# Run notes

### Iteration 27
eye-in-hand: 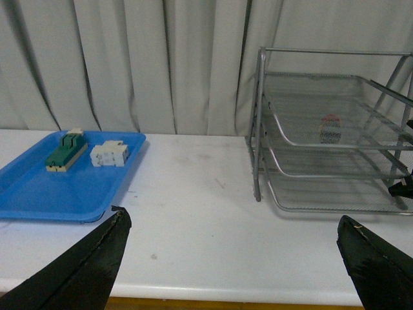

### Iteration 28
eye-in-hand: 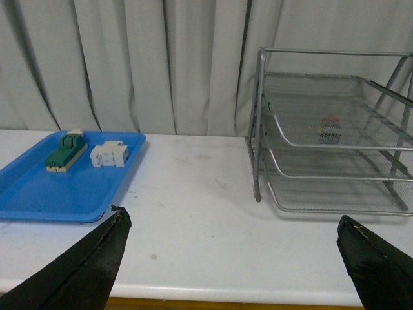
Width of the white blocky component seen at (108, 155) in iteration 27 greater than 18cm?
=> no
